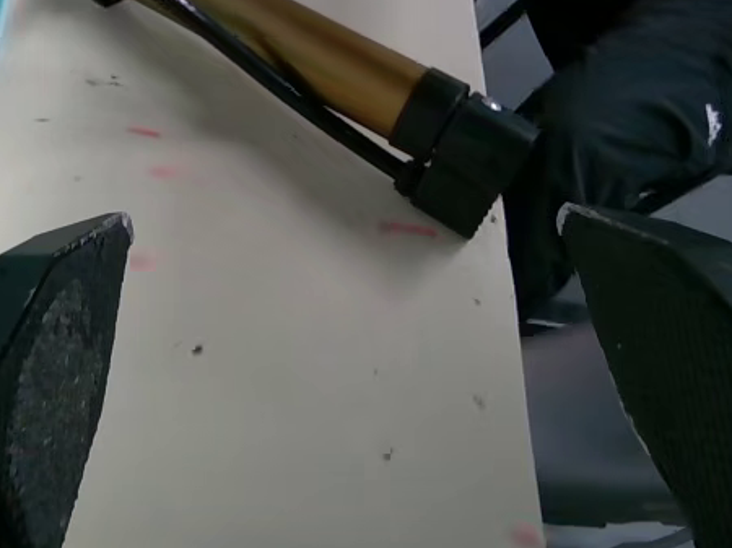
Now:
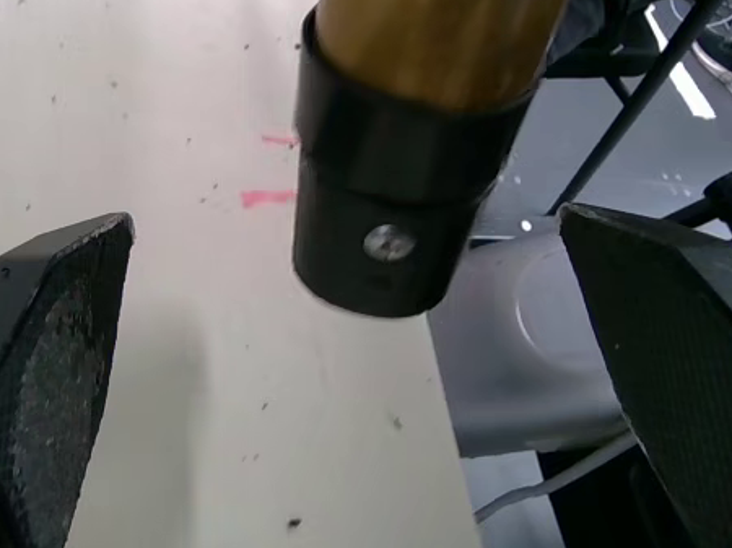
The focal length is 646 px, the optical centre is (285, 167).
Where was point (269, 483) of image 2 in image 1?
[373, 422]
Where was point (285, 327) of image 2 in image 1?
[400, 320]
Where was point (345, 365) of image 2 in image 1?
[444, 355]
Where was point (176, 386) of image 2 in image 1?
[315, 343]
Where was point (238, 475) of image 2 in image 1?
[351, 411]
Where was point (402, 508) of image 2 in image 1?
[476, 466]
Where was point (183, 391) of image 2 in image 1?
[319, 347]
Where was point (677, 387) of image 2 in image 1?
on the gripper
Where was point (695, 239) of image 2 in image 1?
on the gripper
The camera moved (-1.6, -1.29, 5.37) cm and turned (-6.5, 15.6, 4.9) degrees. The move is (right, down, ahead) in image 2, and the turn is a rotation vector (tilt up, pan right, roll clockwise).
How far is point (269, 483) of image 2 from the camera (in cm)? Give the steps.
Same point in image 1: (373, 422)
Lens distortion: small
Without the rotation = (373, 422) rotated by (6.5, -15.6, -4.9) degrees = (214, 339)
Disparity in y = 339 - 483 = -144 px
Pixels from centre = 339 - 167 = 172 px
Depth = (focal length * move down - pixels from centre * move ahead) / disparity = (646 * (-1.29) - 172 * 5.37) / (-144) = (-833.34 - 923.64) / (-144) = -1756.98 / (-144) = 12.2 cm
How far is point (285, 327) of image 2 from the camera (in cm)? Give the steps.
Same point in image 1: (400, 320)
Lens distortion: small
Without the rotation = (400, 320) rotated by (6.5, -15.6, -4.9) degrees = (231, 240)
Disparity in y = 240 - 327 = -87 px
Pixels from centre = 240 - 167 = 73 px
Depth = (focal length * move down - pixels from centre * move ahead) / disparity = (646 * (-1.29) - 73 * 5.37) / (-87) = (-833.34 - 392.01) / (-87) = -1225.35 / (-87) = 14.1 cm
